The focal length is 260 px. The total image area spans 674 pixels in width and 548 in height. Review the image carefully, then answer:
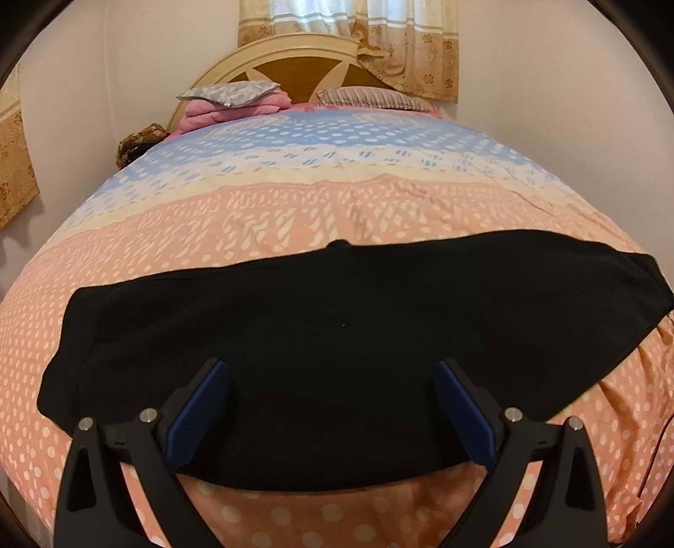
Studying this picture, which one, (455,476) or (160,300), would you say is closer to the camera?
(455,476)

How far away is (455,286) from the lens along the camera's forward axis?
0.547 ft

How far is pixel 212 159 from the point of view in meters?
0.469

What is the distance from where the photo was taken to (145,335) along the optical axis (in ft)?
0.460

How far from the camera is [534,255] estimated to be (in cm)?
18.4

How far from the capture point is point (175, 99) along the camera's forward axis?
1160 mm

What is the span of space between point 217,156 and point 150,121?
1.500 m

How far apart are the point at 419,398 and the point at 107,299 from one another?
242 mm

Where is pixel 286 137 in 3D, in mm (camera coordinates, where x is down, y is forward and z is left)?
(-387, 582, 111)

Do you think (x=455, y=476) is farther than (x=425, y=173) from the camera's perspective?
No

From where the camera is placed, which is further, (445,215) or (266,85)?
(266,85)

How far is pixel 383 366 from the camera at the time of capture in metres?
0.130

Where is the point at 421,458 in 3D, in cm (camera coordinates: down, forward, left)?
(7.8, 9.4, -4.2)

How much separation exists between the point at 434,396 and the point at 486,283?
100 mm

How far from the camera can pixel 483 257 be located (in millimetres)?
183

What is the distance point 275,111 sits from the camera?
3.454 feet

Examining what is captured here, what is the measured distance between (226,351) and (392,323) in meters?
0.098

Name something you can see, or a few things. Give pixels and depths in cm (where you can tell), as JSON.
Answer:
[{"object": "striped pillow", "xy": [371, 98], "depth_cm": 116.7}, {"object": "grey patterned pillow", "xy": [229, 91], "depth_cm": 93.1}, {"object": "folded pink blanket", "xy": [209, 114], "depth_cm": 96.4}, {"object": "bedspread", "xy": [295, 218], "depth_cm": 27.3}, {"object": "black pants", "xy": [338, 337], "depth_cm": 14.4}, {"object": "arched wooden headboard", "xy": [304, 63]}]
